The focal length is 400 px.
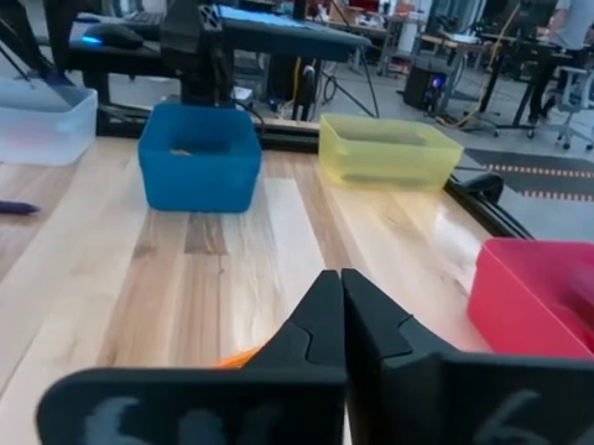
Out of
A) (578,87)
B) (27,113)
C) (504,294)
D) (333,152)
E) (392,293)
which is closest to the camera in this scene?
(504,294)

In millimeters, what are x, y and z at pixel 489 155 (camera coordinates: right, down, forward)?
(1734, -608, 3668)

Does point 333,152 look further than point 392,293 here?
Yes

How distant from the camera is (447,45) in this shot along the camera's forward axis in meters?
4.509

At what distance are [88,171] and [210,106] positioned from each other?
0.184 m

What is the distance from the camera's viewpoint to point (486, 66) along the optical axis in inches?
178.30

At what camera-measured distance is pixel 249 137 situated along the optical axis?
0.569 meters

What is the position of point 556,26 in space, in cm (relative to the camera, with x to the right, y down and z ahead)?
(258.4, -195.8, 405.7)

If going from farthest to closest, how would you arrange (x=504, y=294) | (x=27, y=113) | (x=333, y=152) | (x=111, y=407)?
(x=333, y=152) → (x=27, y=113) → (x=504, y=294) → (x=111, y=407)

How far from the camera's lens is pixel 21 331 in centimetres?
26.1

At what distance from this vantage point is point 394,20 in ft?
16.342

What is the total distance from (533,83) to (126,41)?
4479 millimetres

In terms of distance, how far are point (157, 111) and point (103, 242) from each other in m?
0.220

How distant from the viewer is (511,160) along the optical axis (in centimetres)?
361.7

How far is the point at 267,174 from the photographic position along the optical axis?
549mm

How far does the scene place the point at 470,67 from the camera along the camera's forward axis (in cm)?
483.5

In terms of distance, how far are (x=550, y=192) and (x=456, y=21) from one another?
8.548ft

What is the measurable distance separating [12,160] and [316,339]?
528mm

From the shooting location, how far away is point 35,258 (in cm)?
32.5

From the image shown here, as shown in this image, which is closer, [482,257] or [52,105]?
[482,257]

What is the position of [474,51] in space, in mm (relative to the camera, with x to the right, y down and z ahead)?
(1870, -1807, 4285)

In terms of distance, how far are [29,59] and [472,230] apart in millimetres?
603
